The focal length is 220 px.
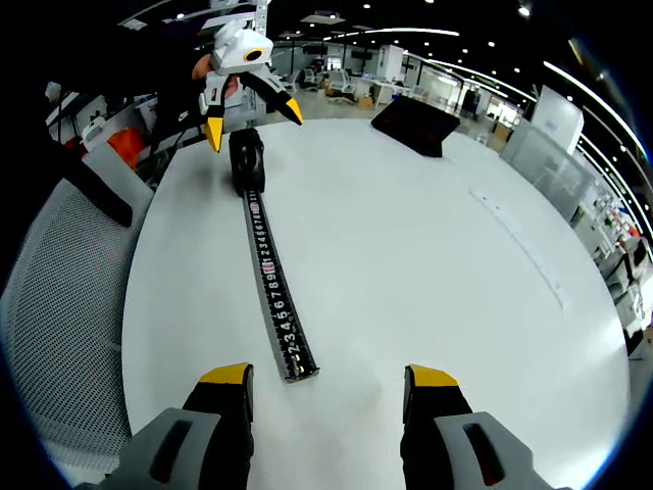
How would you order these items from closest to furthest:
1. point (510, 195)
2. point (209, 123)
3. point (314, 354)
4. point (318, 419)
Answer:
point (318, 419), point (314, 354), point (209, 123), point (510, 195)

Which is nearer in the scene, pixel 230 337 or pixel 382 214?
pixel 230 337

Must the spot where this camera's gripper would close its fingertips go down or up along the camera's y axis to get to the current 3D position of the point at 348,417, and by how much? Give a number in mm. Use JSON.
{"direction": "down", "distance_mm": 49}

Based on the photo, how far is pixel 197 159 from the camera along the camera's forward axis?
37.4 cm

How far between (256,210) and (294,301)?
131 mm

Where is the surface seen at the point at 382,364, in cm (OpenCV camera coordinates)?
(4.0, 8.1, 14.9)

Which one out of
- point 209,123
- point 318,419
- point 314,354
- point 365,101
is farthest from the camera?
point 365,101

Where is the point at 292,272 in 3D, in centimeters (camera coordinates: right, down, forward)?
(-3.4, 1.2, 19.7)

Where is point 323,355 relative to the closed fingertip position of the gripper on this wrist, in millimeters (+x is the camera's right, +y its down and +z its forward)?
(-8, 11, 26)

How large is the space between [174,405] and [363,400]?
14.8cm

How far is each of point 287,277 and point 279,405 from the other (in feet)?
0.36

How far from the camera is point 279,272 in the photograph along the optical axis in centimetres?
19.3

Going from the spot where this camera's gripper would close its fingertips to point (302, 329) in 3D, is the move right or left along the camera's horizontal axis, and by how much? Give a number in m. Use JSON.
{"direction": "left", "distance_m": 0.025}

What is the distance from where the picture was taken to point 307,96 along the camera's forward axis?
375.0 centimetres

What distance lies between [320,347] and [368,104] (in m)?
4.64

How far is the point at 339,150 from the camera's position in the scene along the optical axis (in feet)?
1.29

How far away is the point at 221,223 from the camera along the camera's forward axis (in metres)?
0.24

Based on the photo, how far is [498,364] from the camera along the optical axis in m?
0.14

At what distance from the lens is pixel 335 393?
13.4 centimetres

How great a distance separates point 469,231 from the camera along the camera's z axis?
0.25m

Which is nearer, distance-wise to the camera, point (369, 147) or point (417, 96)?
point (369, 147)

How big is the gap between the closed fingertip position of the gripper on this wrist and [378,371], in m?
0.04

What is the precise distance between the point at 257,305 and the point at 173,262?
0.12m

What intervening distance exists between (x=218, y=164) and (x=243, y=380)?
1.298ft

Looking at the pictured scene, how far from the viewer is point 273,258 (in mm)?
202

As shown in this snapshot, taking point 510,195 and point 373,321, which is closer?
point 373,321

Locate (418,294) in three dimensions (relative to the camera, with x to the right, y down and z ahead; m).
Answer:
(0.084, 0.033, 0.189)
